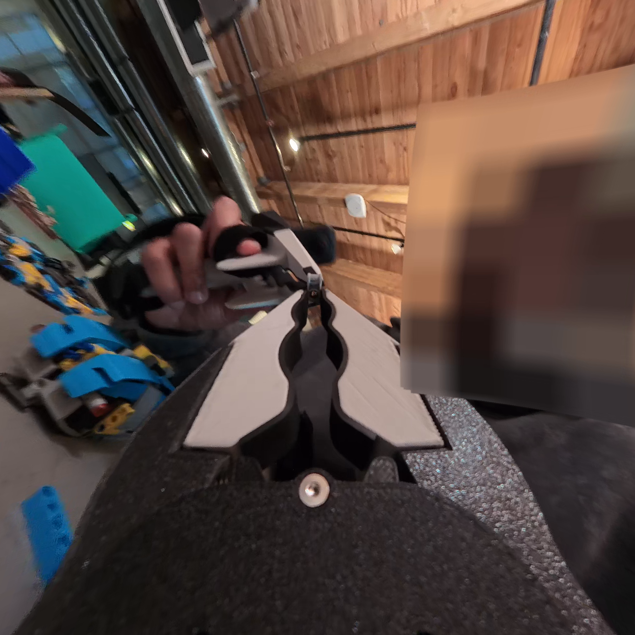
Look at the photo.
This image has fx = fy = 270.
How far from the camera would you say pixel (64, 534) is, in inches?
4.3 in
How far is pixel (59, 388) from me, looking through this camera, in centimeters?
16.6 cm
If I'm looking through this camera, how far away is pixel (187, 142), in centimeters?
488.3 cm
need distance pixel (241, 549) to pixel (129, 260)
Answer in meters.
0.242 m
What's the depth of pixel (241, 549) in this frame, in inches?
1.7 in
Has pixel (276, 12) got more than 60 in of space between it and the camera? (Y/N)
Y
